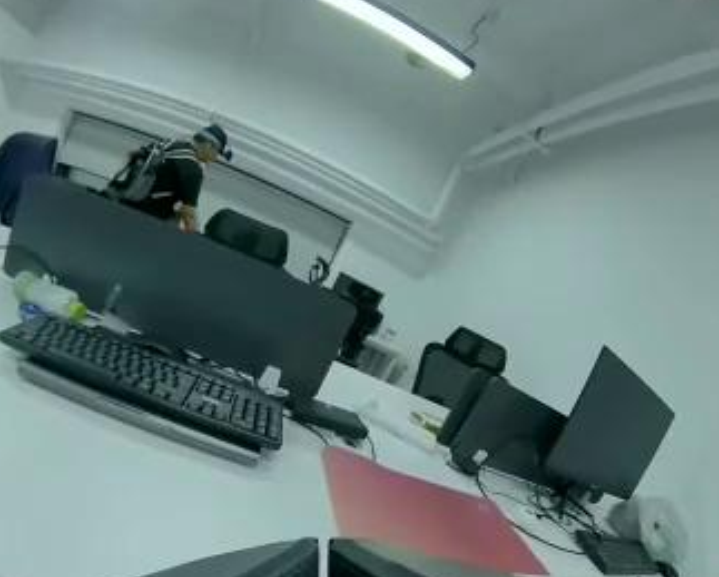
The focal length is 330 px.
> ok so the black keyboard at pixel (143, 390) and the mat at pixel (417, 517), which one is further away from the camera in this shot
the mat
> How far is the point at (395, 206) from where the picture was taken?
~3.40 metres
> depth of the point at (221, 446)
~0.38 metres
